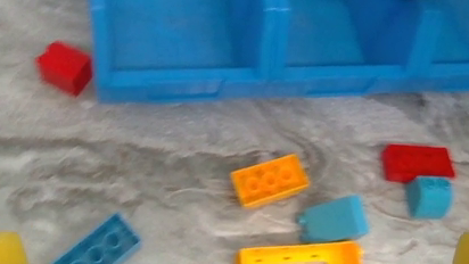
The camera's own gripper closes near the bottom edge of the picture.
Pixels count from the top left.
Along the line the hand is pointing, how far ahead of the fingertips does the yellow brick at x=268, y=182 lie? -> 0.251 m
Which direction and how far sideways to align the fingertips with the yellow brick at x=268, y=182? -> 0.027 m right
